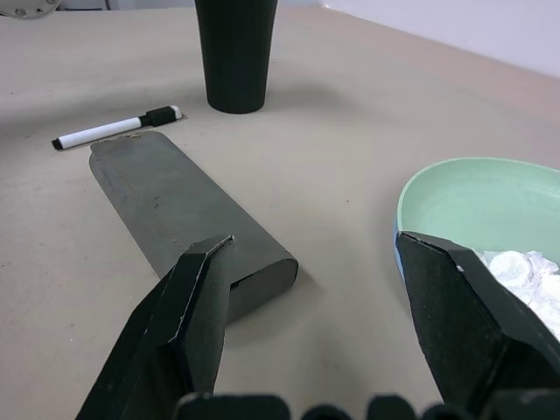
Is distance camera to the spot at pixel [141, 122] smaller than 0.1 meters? No.
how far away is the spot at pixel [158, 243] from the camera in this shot 0.166 meters.
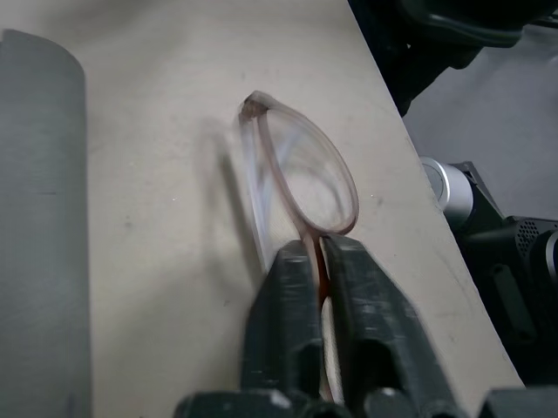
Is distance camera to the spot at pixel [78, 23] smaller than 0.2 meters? Yes.
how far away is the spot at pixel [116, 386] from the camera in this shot 0.090 meters.
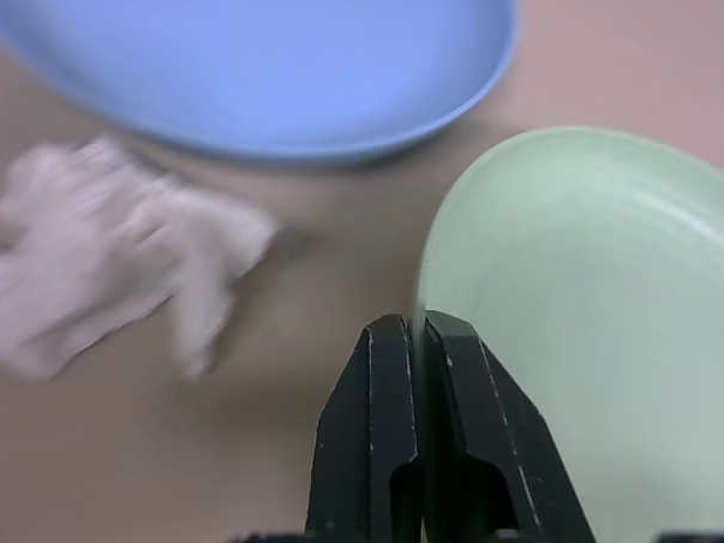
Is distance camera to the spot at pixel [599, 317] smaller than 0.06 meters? No.
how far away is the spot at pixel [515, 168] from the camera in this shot 0.147 meters.
